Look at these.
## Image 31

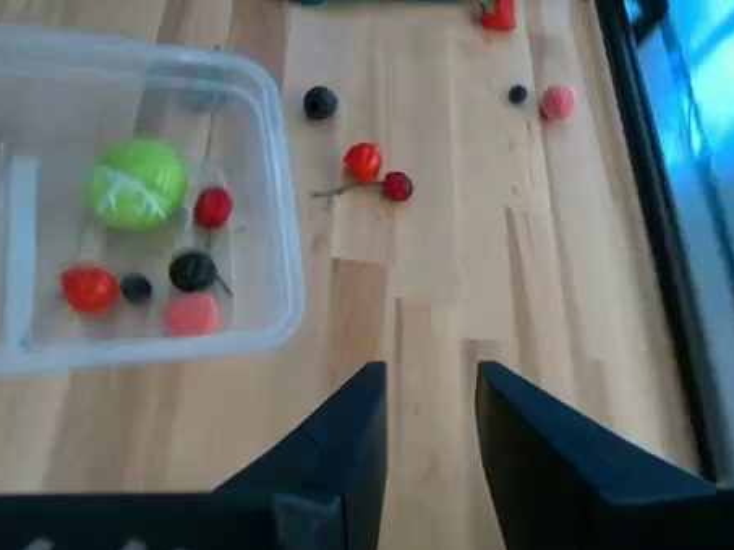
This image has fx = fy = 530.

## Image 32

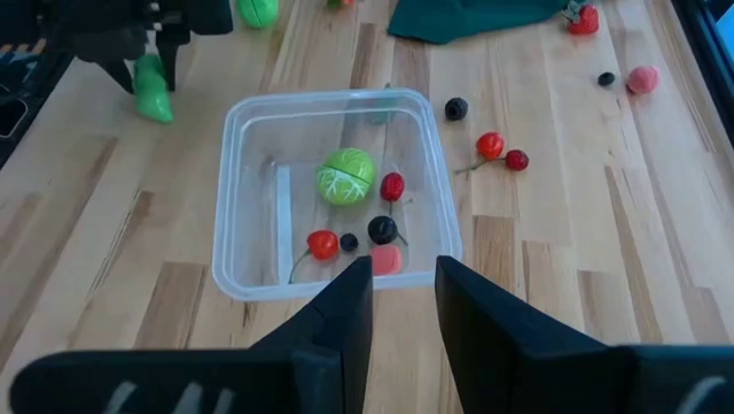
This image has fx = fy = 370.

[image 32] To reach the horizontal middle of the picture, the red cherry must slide left.
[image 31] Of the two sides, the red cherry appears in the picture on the left.
